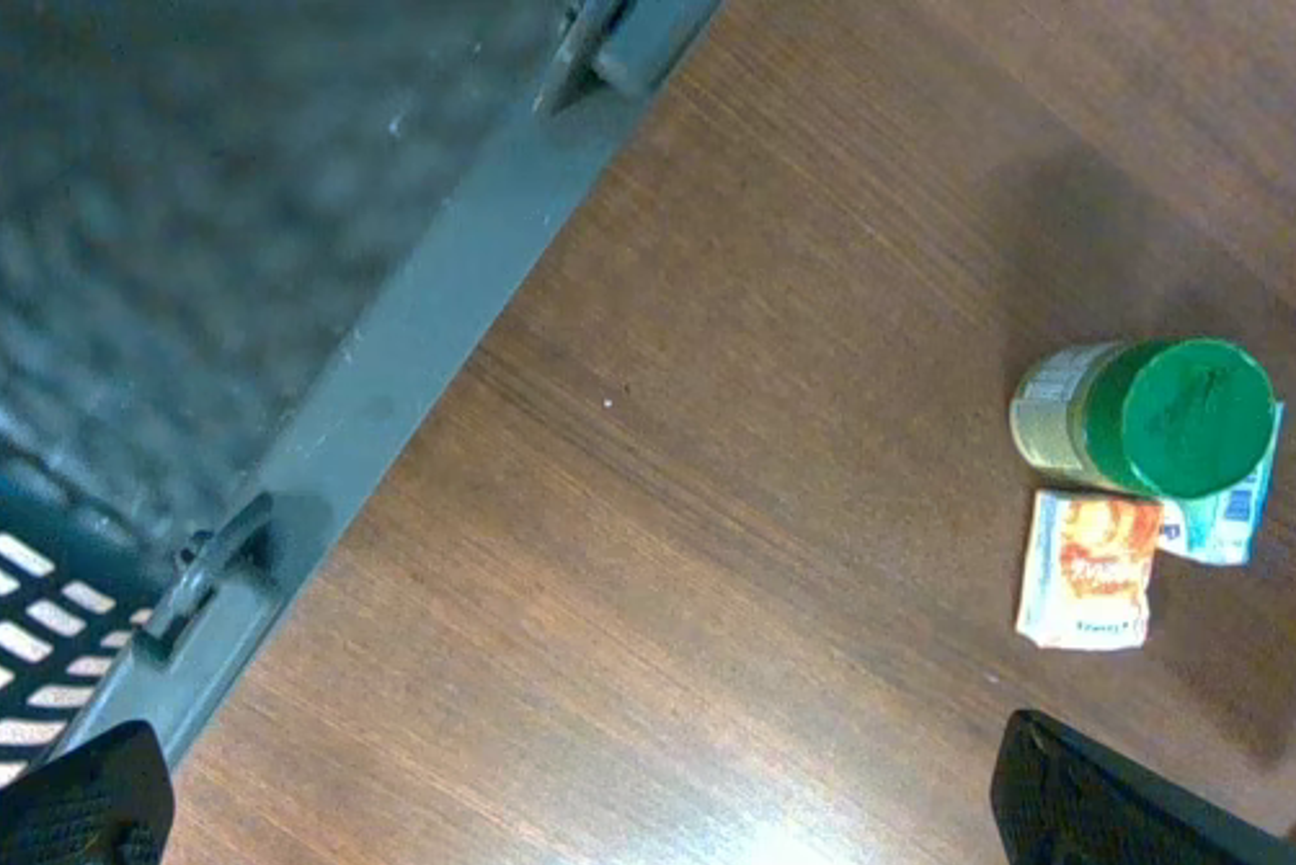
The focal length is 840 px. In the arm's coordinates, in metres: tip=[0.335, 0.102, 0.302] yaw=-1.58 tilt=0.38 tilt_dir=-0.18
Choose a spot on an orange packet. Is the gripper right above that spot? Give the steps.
Orange packet: at (1093, 538)
Where the gripper would land: (542, 484)
Error right in the picture: about 0.264 m
Error up in the picture: about -0.023 m
Picture right, in the arm's axes = (cos(yaw), sin(yaw)) = (cos(-1.58), sin(-1.58)) = (-0.009, -1.000)
Picture up, in the arm's axes = (-sin(yaw), cos(yaw)) = (1.000, -0.009)
Move = error right * picture right + error up * picture up = 0.264 * (-0.009, -1.000) + (-0.023) * (1.000, -0.009) = (-0.025, -0.264) m
Target = tip + move = (0.335, 0.102) + (-0.025, -0.264) = (0.310, -0.162) m
Distance to move = sqrt((-0.025)^2 + (-0.264)^2) = 0.265 m
Lined up (within 0.02 m)? 0.265 >= 0.02, so no
